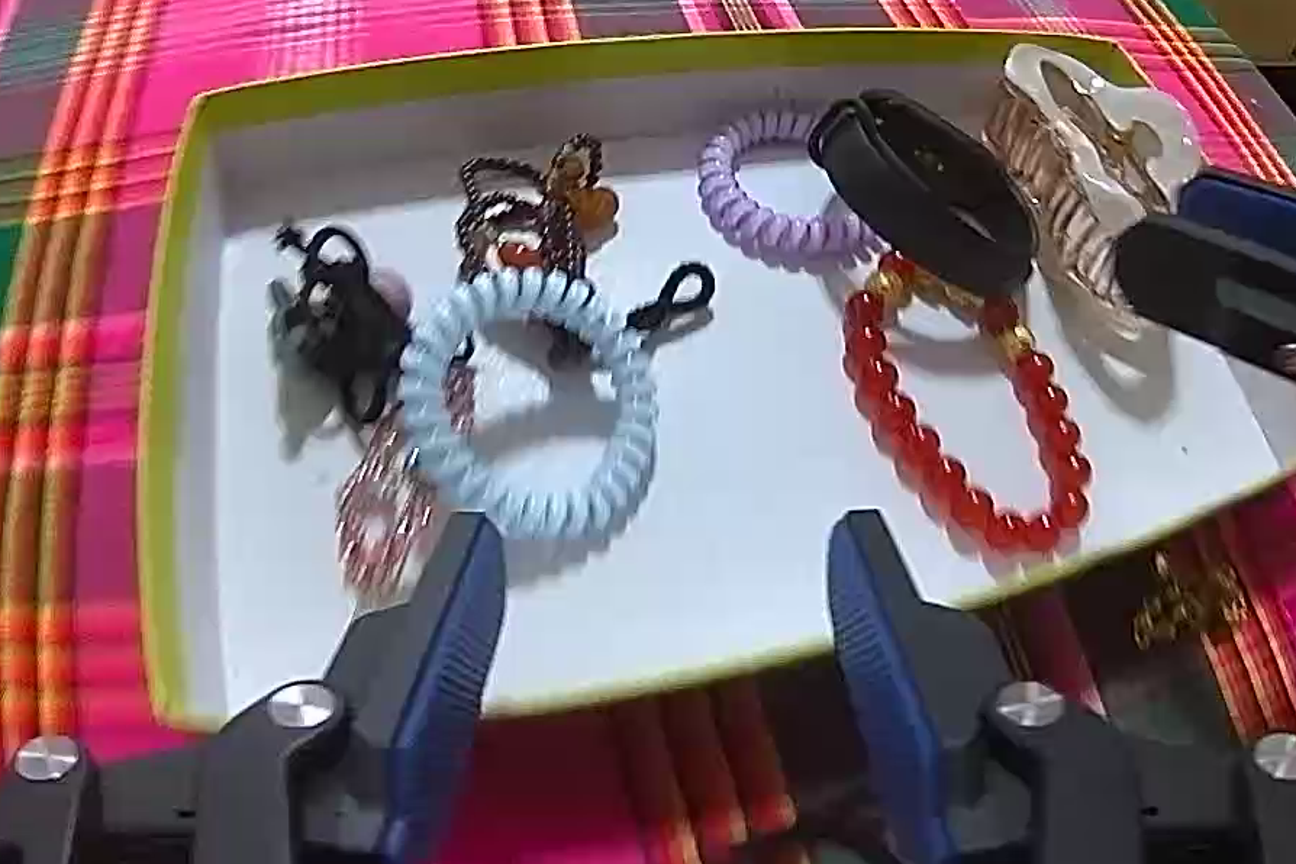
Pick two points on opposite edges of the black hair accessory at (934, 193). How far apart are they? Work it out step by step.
Actual span ≈ 6.5 cm
Edges: (824, 113), (1032, 264)
Span in pixels = √((1032 − 824)² + (264 − 113)²) = 257 px
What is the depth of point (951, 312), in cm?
22.4
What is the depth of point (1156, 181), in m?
0.22
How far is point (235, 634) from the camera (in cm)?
15.4
